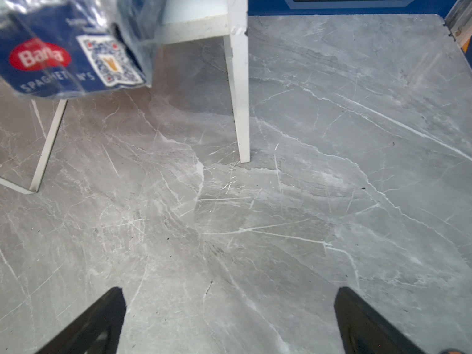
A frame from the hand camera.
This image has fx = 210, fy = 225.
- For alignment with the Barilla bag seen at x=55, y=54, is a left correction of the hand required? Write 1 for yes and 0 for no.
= 1
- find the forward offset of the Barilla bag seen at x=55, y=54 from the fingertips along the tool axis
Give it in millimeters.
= 36
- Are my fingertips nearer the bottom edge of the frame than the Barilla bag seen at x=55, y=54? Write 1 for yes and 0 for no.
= 1
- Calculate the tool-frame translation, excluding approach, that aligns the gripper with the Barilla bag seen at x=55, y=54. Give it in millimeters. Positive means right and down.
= (-75, -93)
